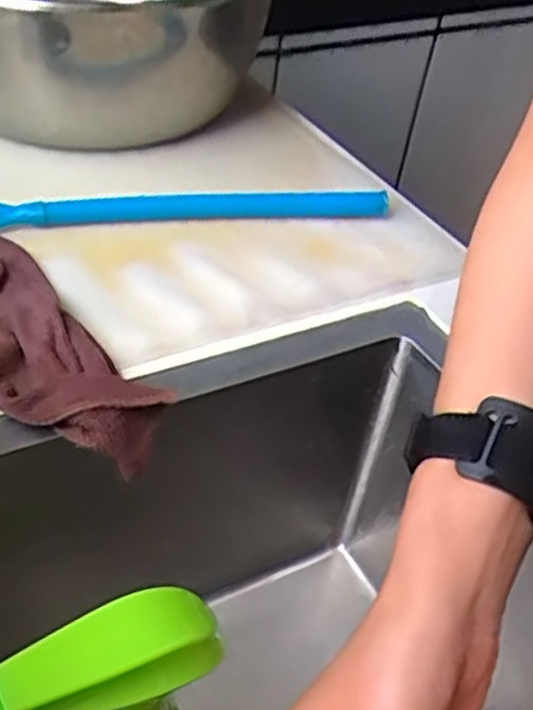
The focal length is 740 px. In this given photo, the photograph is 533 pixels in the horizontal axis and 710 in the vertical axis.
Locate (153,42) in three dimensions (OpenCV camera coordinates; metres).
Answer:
(-0.077, -0.209, 0.526)

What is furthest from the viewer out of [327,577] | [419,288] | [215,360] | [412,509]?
[327,577]

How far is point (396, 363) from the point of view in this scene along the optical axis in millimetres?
449

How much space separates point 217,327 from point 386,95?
4.000 feet

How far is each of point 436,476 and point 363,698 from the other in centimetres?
9.1

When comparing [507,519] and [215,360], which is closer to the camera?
[507,519]

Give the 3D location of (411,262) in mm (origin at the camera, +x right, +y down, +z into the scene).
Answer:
(94, -59, 499)

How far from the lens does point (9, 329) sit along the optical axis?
1.255 feet

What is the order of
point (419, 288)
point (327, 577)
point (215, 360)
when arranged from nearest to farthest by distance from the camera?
point (215, 360), point (419, 288), point (327, 577)

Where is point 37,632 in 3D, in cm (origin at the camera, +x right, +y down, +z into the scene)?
(-14.3, 17.3, 43.8)

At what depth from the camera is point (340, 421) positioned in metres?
0.470

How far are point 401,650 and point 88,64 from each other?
461mm

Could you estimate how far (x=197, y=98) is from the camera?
57.0 cm

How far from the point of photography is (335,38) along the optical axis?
137.6cm

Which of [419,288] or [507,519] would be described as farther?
[419,288]

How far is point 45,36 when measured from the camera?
1.683 ft

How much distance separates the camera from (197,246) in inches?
19.03

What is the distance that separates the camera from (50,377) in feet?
1.167

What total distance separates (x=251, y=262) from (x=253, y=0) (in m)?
0.202

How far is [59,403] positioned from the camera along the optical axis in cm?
34.6

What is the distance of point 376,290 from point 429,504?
0.207 m

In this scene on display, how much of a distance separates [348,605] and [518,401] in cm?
28.0
